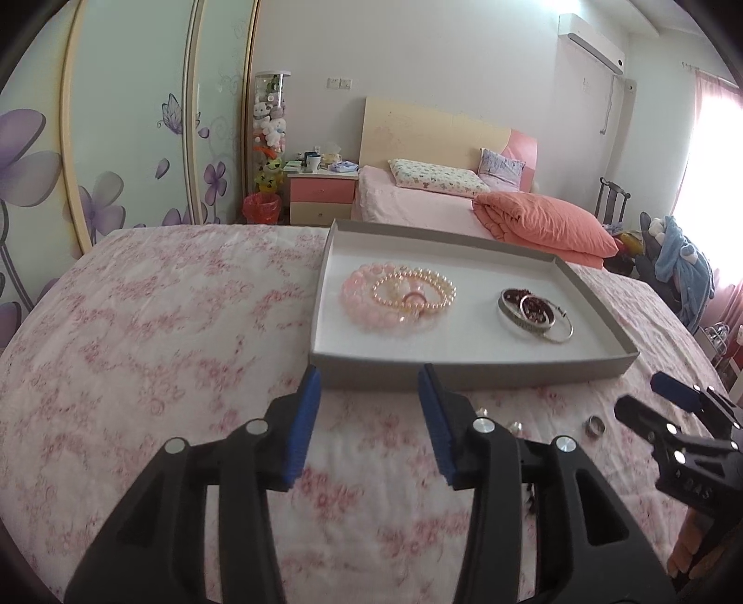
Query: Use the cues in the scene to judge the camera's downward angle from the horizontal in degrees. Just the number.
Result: 37
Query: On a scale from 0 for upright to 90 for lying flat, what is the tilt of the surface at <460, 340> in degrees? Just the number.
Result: 89
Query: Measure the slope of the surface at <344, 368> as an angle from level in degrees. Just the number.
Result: 89
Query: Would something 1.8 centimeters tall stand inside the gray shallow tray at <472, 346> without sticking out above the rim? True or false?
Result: True.
